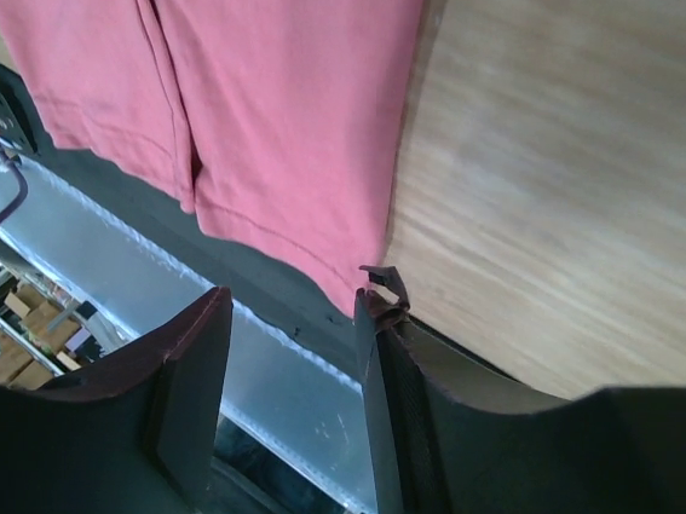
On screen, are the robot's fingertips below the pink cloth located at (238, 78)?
Yes.
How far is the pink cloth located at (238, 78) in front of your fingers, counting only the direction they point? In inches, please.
Still 4in.
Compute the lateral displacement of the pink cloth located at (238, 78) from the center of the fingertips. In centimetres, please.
2cm left.
